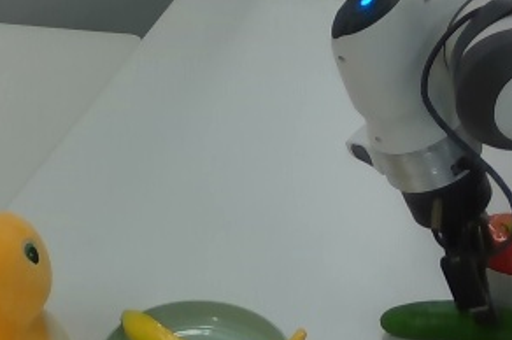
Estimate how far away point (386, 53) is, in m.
0.863
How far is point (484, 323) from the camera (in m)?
1.026
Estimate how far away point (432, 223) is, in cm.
98.3
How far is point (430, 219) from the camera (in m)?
0.981
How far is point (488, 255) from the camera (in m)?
1.095
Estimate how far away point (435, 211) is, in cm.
96.9
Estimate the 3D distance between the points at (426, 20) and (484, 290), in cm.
27.4
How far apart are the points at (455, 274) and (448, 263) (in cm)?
1.2
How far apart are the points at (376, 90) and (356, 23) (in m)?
0.058
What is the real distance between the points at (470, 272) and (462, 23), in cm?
23.3
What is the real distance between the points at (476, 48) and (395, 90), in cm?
8.3
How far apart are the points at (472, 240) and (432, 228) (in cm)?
4.2
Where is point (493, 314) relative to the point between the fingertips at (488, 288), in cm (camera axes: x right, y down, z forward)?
-1.0, 2.5, -4.4
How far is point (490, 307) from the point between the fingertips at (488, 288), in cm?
5.5
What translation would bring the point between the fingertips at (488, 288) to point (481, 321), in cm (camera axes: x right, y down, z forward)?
-2.2, 3.1, -4.4
